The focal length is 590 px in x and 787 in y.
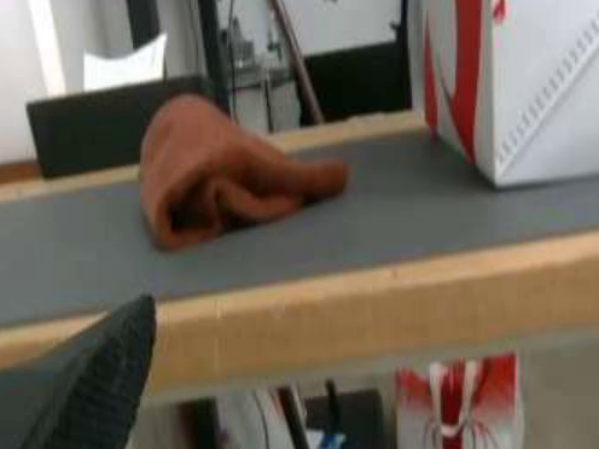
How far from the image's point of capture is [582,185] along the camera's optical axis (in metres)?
0.339

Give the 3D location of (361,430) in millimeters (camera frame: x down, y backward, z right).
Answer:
(405, -1504, 164)

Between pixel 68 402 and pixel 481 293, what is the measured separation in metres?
0.202

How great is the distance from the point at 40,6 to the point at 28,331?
32.42 inches

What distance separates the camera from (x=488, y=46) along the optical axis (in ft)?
1.160

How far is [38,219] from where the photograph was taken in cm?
54.2

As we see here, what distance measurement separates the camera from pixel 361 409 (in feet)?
5.246

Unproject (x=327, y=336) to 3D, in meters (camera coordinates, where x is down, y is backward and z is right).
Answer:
(0.038, -0.262, 0.013)

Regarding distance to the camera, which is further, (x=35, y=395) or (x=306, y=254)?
(x=306, y=254)

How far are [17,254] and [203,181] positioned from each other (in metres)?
0.150

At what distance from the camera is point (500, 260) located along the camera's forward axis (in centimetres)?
25.3

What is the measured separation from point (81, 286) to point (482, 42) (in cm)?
25.6

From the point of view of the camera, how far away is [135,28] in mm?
1091

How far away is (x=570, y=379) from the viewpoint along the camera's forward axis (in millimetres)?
1620

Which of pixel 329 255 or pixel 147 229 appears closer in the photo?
pixel 329 255

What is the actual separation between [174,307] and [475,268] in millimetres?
134

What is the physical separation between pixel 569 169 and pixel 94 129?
0.639 m

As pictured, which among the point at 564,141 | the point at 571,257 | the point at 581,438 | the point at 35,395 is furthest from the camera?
the point at 581,438

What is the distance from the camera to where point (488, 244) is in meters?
0.267

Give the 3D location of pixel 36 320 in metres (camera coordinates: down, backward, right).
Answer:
(0.034, -0.283, -0.122)

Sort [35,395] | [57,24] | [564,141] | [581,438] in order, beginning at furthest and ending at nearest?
1. [581,438]
2. [57,24]
3. [564,141]
4. [35,395]

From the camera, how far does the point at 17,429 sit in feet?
0.258

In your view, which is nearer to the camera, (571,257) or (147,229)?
(571,257)
